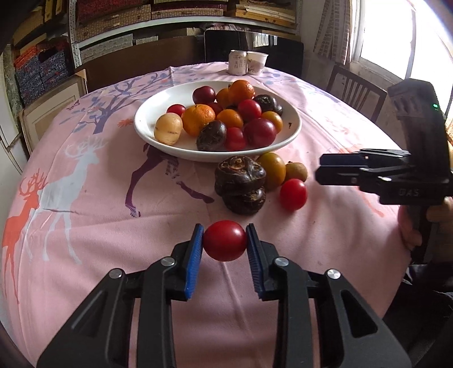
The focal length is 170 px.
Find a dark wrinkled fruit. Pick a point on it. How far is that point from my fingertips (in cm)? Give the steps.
Where the fingertips would meet: pixel (223, 231), depth ≈ 13.1 cm
Dark wrinkled fruit: pixel (211, 138), depth ≈ 18.3 cm
Forward = object depth − fingertip depth = 18.3 − 13.1 = 5.2 cm
Right of the fingertips ≈ -1.3 cm
Down from the fingertips ≈ -8.6 cm
Distance = √(forward² + right² + down²) = √(5.2² + (-1.3)² + (-8.6)²) = 10.1 cm
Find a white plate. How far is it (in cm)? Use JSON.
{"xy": [156, 105], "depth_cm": 26.7}
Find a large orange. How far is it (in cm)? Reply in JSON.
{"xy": [197, 117], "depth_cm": 20.3}
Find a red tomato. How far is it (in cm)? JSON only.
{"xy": [225, 238], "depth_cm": 10.7}
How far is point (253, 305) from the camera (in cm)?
10.6
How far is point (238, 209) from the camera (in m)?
0.155
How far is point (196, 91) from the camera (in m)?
0.269
